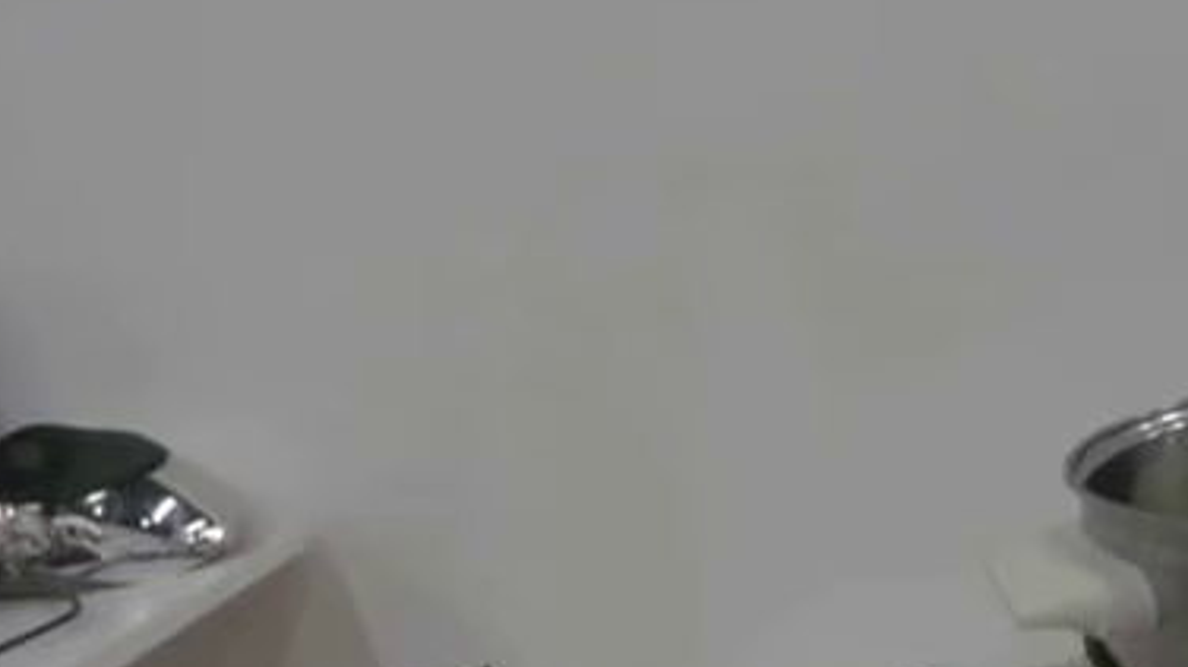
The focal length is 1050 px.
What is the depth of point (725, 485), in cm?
74.3
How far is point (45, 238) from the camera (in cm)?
78.3
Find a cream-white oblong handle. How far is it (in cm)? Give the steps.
Location: (1069, 589)
Endpoints: (990, 580), (1145, 580)
Span in the image = 1145 − 990 = 155 px
Real span ≈ 5.5 cm
Distance from the camera = focal length × real span / span in the image = 1050 × 5.5 / 155 = 37.3 cm
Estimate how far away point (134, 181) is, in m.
0.769
